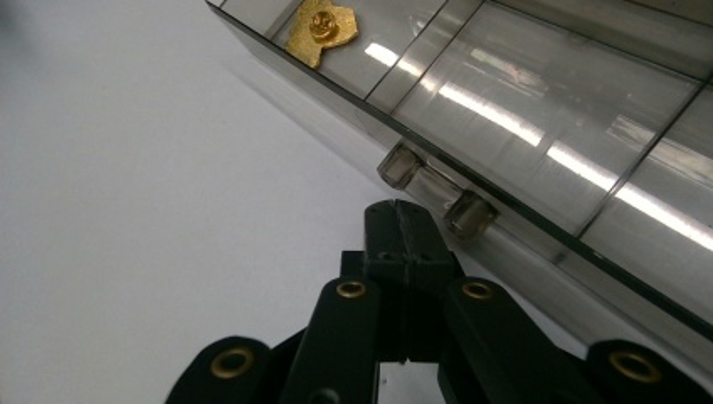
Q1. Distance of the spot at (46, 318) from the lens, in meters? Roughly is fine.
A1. 0.16 m

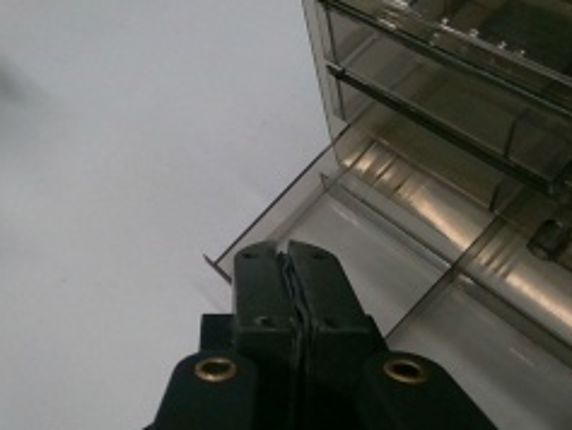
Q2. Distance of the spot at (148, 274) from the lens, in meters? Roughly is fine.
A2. 0.26 m

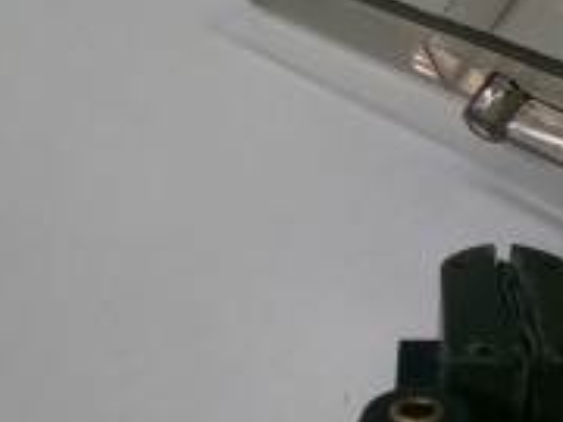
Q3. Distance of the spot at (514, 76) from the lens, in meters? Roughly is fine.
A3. 0.13 m

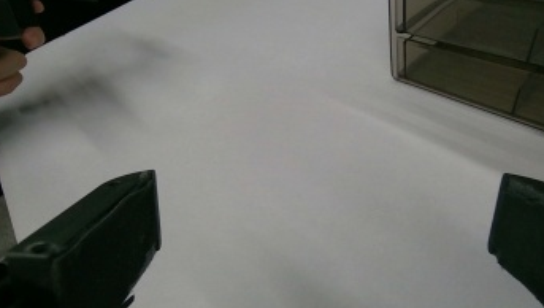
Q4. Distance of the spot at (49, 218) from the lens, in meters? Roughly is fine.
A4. 0.25 m

